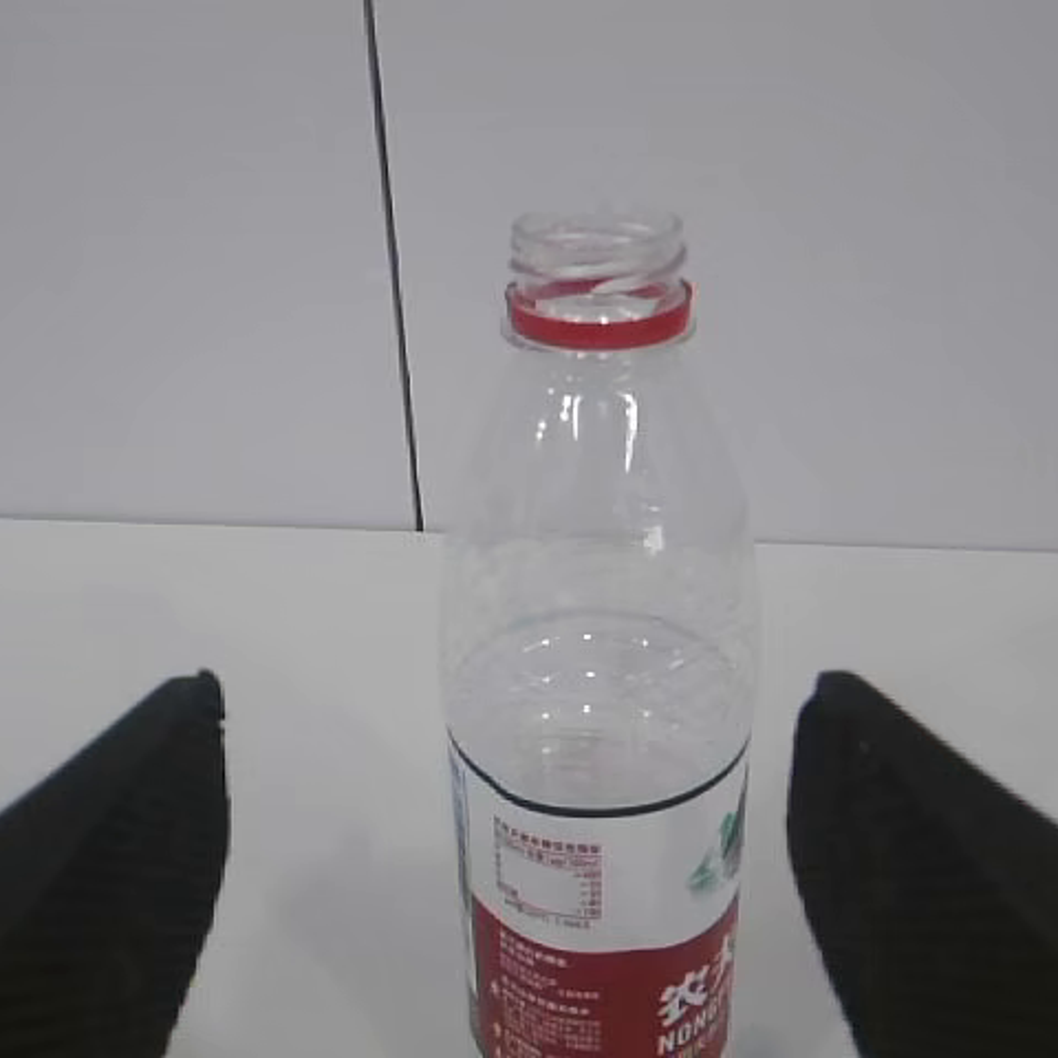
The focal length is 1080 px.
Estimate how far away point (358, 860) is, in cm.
35.5
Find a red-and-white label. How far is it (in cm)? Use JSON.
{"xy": [598, 915], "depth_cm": 20.8}
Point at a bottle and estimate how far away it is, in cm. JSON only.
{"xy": [598, 644], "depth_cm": 19.1}
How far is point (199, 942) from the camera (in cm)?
11.2
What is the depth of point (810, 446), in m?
0.481
